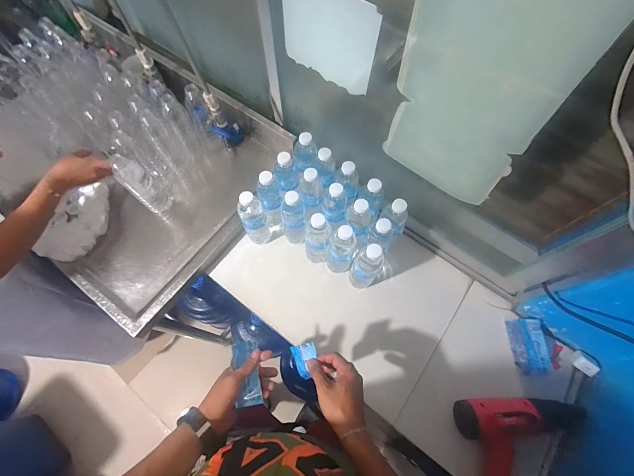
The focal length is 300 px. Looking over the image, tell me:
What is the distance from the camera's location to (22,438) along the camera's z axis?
4.477 ft

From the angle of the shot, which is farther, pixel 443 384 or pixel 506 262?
pixel 506 262

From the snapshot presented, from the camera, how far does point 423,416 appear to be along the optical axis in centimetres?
68.6

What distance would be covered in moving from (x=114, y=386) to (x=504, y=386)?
1.70 metres

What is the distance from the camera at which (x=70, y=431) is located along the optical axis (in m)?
1.45

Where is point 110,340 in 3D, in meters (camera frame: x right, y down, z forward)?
(-0.763, 0.378, 1.114)

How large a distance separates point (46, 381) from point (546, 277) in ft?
6.90

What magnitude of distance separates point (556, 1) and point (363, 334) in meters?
0.68

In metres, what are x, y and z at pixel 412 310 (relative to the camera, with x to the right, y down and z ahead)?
(0.246, 0.187, 0.781)

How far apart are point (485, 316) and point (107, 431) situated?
174.9cm

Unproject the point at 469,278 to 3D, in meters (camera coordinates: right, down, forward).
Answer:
(0.419, 0.112, 0.833)

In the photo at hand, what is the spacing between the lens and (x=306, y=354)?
1.895 feet

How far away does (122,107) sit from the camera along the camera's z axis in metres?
0.80

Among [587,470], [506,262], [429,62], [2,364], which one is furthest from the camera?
[2,364]

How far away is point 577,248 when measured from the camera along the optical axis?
0.56 m

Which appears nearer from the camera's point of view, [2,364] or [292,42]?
[292,42]

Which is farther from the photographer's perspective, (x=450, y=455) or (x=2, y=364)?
(x=2, y=364)

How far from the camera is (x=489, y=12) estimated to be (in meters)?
0.39

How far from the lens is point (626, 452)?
571mm

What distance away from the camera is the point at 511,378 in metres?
0.74

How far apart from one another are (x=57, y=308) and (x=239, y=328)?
1.934 ft

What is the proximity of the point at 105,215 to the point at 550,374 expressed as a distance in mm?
1207

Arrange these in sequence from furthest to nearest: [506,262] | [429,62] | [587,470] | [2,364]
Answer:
[2,364] > [506,262] > [587,470] > [429,62]
